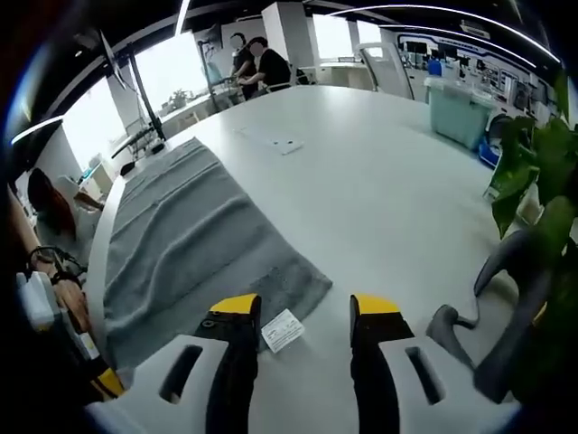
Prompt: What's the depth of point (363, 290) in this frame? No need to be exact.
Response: 16 cm

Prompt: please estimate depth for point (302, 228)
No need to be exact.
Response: 22 cm

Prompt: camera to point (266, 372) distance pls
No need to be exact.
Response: 12 cm

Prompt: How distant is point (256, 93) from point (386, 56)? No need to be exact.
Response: 193 cm

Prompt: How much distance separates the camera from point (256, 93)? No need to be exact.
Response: 208 cm

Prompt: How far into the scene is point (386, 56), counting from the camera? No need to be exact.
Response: 61 cm

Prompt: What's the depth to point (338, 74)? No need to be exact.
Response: 256 cm

